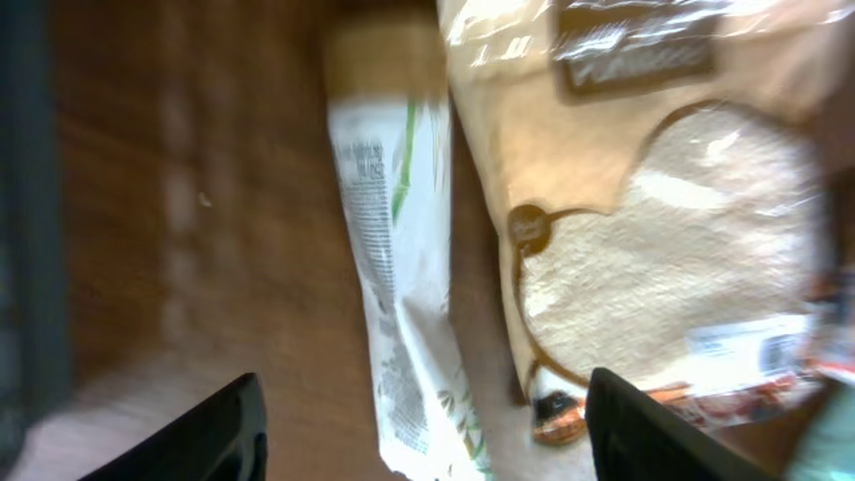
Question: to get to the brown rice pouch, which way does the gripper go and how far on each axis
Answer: right 3.4 in, up 1.8 in, forward 4.7 in

